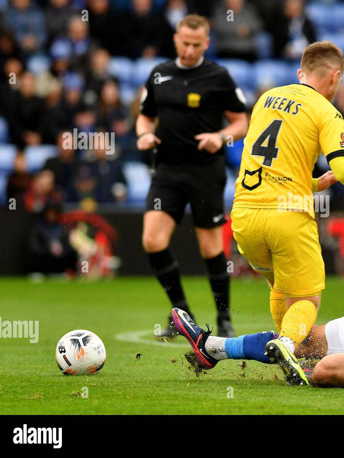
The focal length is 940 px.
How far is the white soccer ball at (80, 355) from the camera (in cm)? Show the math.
Endpoints: (55, 353), (106, 353)
Actual span ≈ 30.9 cm
Span in the image = 106 - 55 = 51 px
Depth = focal length × actual span / span in the image = 940 × 30.9 / 51 = 569.5 cm
